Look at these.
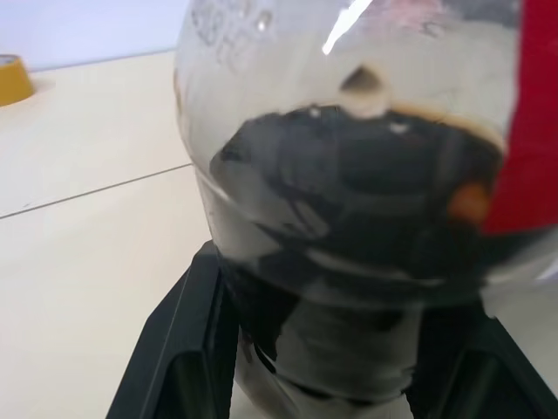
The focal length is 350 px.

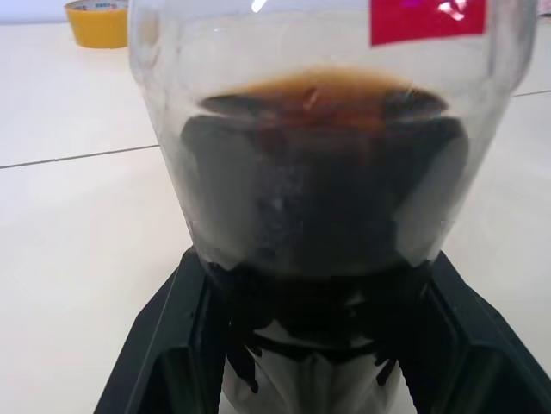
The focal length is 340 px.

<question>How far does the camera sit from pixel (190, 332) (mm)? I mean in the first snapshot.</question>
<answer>61 mm</answer>
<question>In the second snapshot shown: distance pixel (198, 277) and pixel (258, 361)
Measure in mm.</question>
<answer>21 mm</answer>
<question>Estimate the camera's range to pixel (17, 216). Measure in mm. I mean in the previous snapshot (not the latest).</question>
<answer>227 mm</answer>
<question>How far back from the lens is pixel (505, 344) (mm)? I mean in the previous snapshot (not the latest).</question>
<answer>67 mm</answer>
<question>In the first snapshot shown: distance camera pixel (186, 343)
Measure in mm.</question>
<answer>60 mm</answer>
